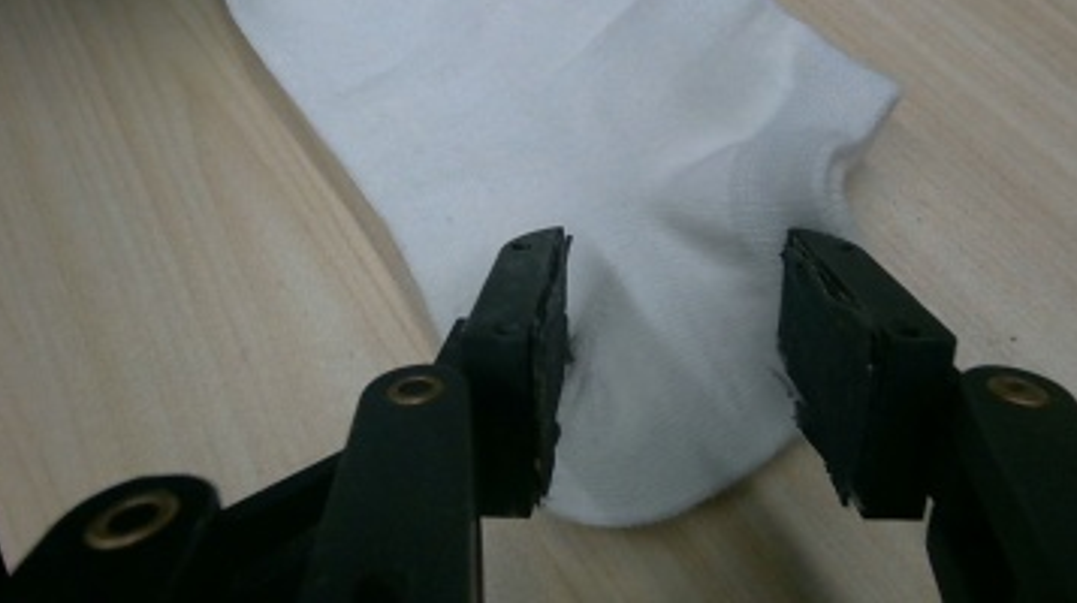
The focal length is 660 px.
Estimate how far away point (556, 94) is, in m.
0.12
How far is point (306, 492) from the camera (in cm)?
6.4
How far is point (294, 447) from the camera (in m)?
0.12
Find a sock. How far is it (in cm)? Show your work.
Location: (544, 76)
Endpoints: (403, 252), (779, 12)
Apparent size = √((779 - 403)² + (252 - 12)²) = 446 px
Physical size ≈ 7.8 cm
Distance from the camera = focal length × physical size / apparent size = 660 × 7.8 / 446 = 11.5 cm
